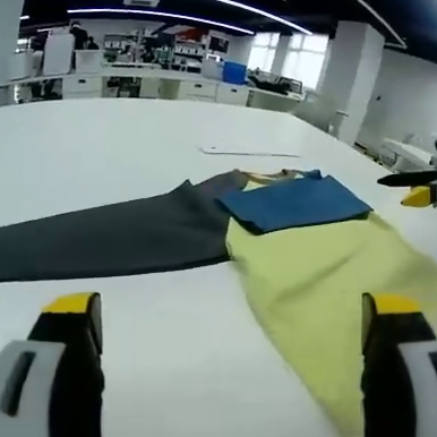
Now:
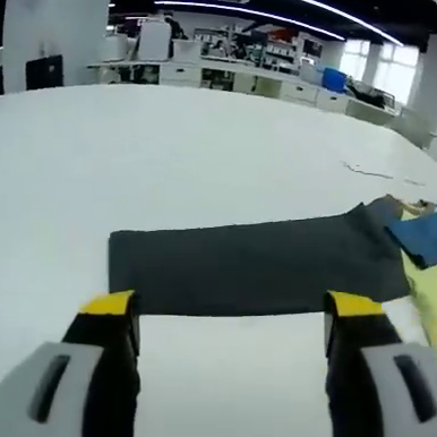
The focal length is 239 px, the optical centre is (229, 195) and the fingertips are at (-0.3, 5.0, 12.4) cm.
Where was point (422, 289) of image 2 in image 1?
[241, 252]
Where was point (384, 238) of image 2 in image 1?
[211, 209]
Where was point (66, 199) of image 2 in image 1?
out of view
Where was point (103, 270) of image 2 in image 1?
out of view
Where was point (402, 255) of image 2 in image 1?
[230, 223]
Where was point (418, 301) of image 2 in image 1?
[240, 265]
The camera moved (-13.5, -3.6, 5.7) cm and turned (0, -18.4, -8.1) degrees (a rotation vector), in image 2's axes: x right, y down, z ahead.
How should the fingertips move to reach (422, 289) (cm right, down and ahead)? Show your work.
Match in image 1: (241, 252)
Lens distortion: too large to triangulate
Depth ≈ 20.2 cm
Right of the camera ≈ 23.8 cm
Down from the camera ≈ 11.5 cm
Offset = (right, down, depth) - fingertips = (23.8, 11.5, 20.2) - (-0.3, 5.0, 12.4) = (24.1, 6.5, 7.8) cm
Is that point where the fingertips would close? no
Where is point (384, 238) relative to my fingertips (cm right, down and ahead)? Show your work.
Match in image 1: (211, 209)
Lens distortion: too large to triangulate
Depth ≈ 27.8 cm
Right of the camera ≈ 21.7 cm
Down from the camera ≈ 5.9 cm
Offset = (right, down, depth) - fingertips = (21.7, 5.9, 27.8) - (-0.3, 5.0, 12.4) = (22.0, 0.9, 15.4) cm
Is that point where the fingertips would close? no
